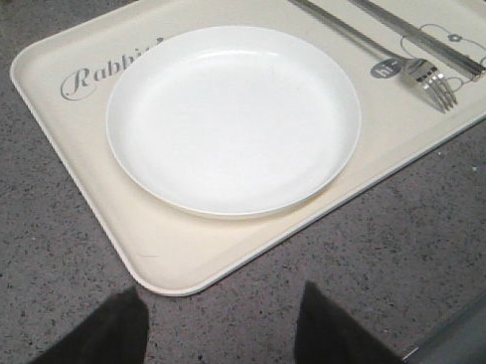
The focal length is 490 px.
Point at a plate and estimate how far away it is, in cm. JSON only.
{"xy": [234, 121], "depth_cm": 36.9}
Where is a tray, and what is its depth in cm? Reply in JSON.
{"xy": [174, 251], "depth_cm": 31.4}
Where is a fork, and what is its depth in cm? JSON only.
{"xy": [419, 70], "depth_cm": 38.4}
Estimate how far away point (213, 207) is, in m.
0.326
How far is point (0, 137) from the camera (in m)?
0.372
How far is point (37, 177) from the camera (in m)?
0.350
